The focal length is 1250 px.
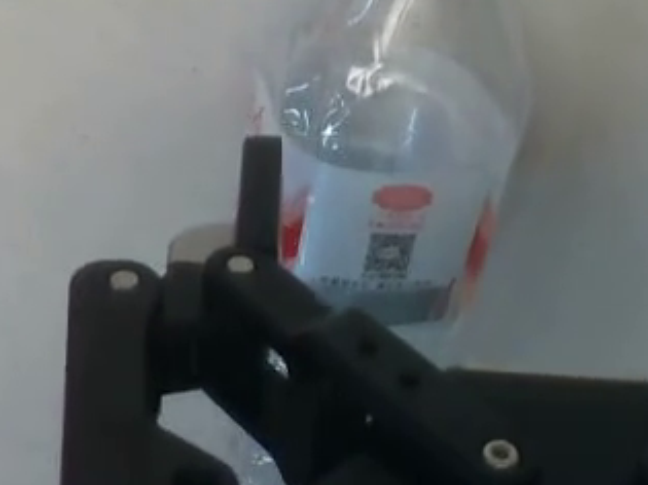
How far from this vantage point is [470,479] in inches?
5.17

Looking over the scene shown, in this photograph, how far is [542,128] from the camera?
0.35 metres

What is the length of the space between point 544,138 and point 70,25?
131 millimetres

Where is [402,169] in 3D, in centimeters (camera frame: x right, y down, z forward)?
(1.8, -1.6, 28.4)

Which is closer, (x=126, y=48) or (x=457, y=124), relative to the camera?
(x=457, y=124)

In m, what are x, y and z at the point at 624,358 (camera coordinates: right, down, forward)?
(0.098, 0.038, 0.405)

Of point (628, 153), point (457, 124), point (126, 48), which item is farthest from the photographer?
point (628, 153)

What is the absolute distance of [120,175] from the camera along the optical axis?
0.36m

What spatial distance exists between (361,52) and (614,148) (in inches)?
4.34

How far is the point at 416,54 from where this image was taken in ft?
0.91

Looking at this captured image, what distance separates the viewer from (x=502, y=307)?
1.283ft

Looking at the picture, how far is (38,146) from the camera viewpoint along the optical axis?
351 millimetres

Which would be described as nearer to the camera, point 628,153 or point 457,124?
point 457,124

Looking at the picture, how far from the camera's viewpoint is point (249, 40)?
333mm

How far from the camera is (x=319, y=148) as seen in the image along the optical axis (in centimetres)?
28.3

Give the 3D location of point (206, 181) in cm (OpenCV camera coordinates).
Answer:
(-3.3, -1.7, 35.9)

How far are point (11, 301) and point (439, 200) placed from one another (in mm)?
156

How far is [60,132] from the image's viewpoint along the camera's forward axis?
1.144 feet

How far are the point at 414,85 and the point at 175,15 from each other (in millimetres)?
80

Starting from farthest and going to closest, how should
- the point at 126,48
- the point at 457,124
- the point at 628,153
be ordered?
the point at 628,153, the point at 126,48, the point at 457,124

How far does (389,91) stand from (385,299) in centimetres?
5.3
